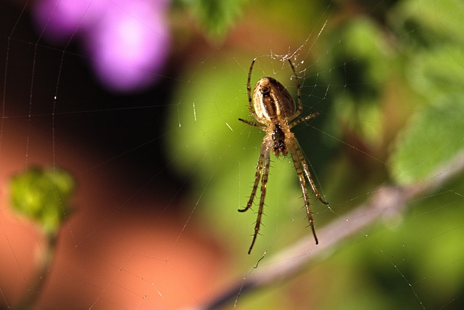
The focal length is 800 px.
**please estimate depth for point <312, 140>
A. 3.4 inches B. 6.5 inches**
A.

**Depth of the spider seen at <278, 138> from the viewer?
A. 2.5 inches B. 4.3 inches**
B.

**Measure the spider seen at <278, 138> to point <373, 113>, straight line.
A. 0.5 inches B. 0.9 inches**
B.

**Report the depth value at point <373, 113>.
A. 1.7 inches B. 3.5 inches C. 0.8 inches**
B.

